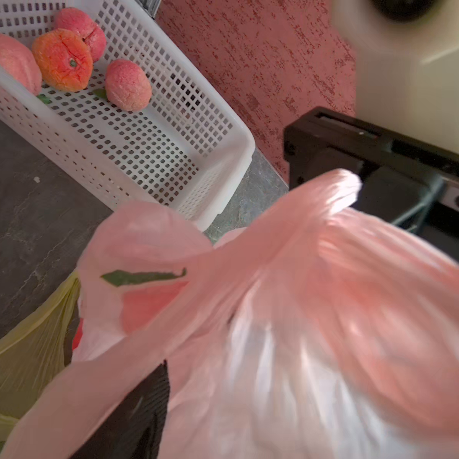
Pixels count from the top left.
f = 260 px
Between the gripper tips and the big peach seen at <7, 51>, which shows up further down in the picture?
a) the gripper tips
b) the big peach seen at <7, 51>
a) the gripper tips
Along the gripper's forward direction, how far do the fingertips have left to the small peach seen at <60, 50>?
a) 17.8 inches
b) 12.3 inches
b) 12.3 inches
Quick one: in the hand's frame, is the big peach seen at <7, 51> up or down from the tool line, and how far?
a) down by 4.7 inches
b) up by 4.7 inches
b) up by 4.7 inches
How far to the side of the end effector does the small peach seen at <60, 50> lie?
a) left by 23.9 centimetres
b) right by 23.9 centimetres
a) left by 23.9 centimetres
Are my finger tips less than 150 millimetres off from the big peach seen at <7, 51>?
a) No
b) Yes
a) No
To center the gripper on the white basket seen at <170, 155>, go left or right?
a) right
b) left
b) left
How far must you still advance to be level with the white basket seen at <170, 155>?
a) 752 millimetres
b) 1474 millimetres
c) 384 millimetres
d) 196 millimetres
c) 384 millimetres
